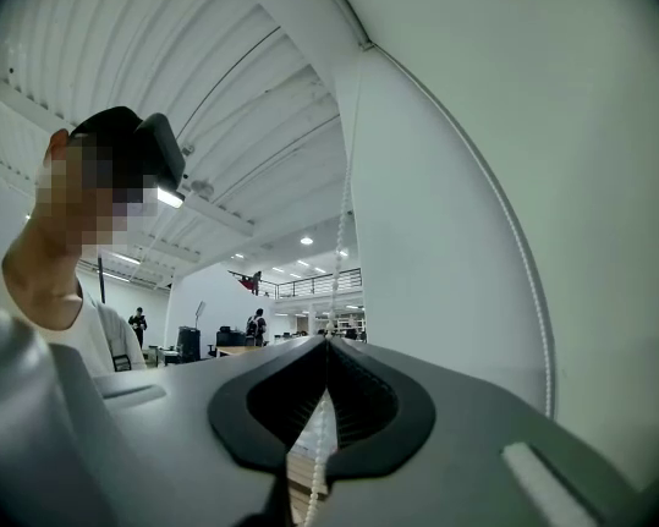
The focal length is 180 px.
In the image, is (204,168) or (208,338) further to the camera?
(208,338)

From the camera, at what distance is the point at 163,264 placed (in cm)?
352.5

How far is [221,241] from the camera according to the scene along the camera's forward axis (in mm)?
2722

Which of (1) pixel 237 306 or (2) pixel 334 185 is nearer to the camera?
(2) pixel 334 185

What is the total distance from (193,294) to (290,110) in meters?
4.43

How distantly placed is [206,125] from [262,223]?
53.82 inches

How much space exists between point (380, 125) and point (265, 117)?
4.023 feet

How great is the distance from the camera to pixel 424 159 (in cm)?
23.5

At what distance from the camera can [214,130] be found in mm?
1089

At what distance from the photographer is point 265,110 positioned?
1.02m

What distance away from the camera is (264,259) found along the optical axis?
4.37 meters

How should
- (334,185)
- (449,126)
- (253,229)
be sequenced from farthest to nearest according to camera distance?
(253,229)
(334,185)
(449,126)

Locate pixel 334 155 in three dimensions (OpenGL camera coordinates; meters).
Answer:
(0.040, 0.925, -1.436)

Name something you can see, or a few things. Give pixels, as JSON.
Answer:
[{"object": "white bead chain", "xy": [314, 481]}]

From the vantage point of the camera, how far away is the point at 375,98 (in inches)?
13.04

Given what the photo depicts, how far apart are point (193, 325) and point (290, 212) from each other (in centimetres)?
379.5

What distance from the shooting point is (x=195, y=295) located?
12.547 feet

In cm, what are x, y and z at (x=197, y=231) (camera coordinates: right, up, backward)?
(-201.8, 46.4, -244.7)
